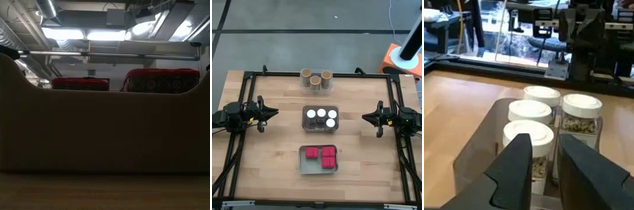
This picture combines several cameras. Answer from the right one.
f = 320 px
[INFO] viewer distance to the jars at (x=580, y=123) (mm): 358
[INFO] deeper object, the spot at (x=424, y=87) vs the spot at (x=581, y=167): spot at (x=424, y=87)
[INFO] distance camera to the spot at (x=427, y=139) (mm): 463
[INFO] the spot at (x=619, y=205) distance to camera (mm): 63
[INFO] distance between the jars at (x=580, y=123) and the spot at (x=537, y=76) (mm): 406
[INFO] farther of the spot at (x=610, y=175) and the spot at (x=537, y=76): spot at (x=537, y=76)
